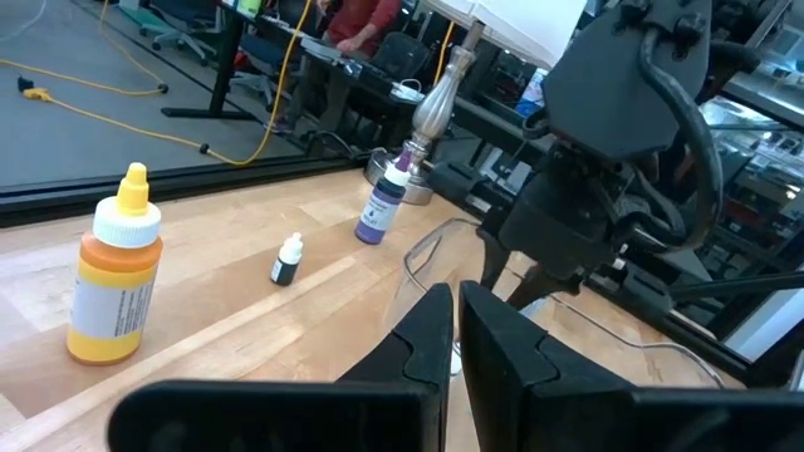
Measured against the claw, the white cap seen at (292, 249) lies left.
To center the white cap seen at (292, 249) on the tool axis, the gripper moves 10.9 cm to the left and 7.9 cm down.
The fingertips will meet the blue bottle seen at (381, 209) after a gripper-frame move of 4.0 cm to the left, 8.4 cm down and 36.1 cm forward.
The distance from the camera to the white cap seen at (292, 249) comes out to 35.0 cm.
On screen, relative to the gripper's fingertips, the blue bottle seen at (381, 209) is higher.
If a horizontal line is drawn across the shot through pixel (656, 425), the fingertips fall above it.
